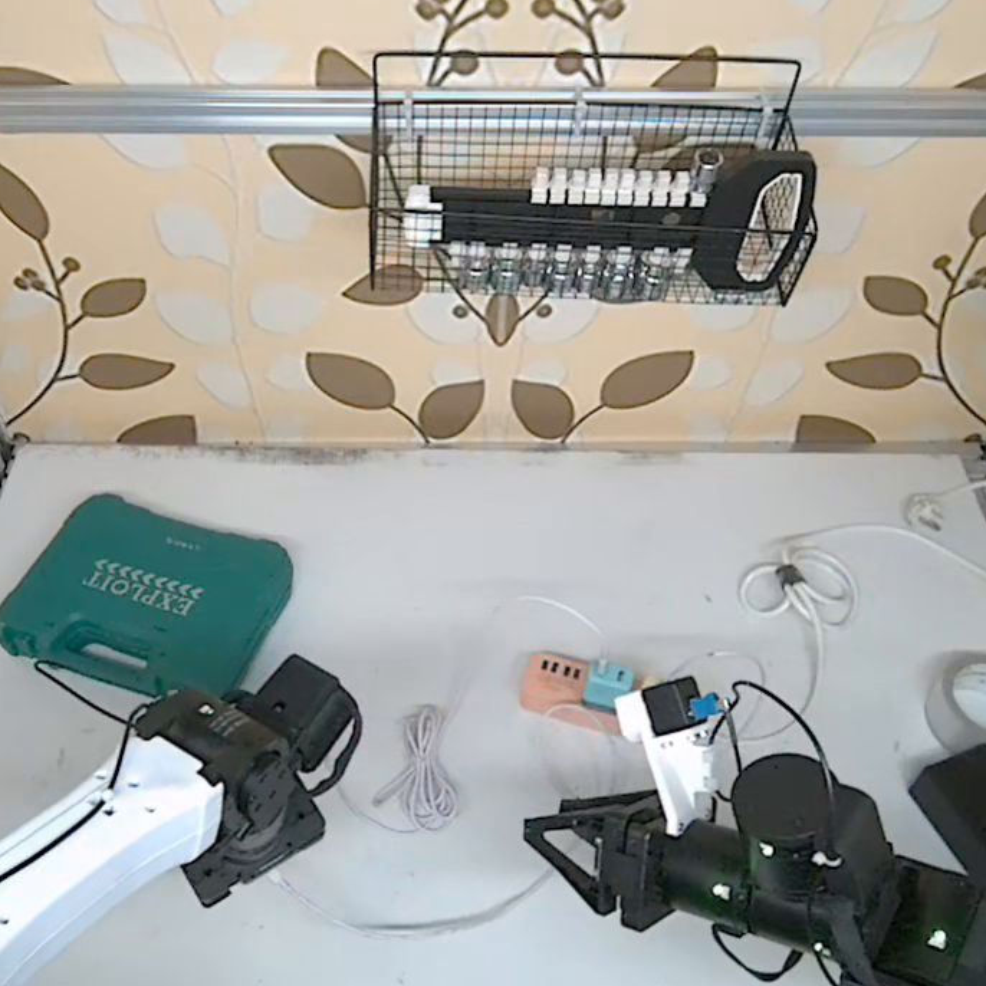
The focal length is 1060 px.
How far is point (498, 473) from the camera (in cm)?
122.9
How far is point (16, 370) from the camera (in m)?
1.195
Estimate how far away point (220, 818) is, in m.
0.581
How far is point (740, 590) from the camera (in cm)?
109.2
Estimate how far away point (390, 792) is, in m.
0.943
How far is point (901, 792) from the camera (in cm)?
95.2
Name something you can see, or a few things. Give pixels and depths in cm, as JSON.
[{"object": "white tape roll", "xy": [982, 699], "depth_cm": 100.8}, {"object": "green plastic tool case", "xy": [112, 587], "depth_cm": 104.1}]
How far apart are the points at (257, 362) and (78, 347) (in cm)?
19.5
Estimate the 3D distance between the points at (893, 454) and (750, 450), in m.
0.159
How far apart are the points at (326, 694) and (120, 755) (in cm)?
16.4
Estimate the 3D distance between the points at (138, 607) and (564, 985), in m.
0.524
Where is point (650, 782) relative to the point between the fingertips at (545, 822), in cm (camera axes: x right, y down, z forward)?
5.6, -4.4, -7.5
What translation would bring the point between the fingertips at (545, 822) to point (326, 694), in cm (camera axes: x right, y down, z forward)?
-14.6, -9.2, -3.4
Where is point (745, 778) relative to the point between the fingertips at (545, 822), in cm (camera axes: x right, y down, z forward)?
9.4, -6.1, -14.5
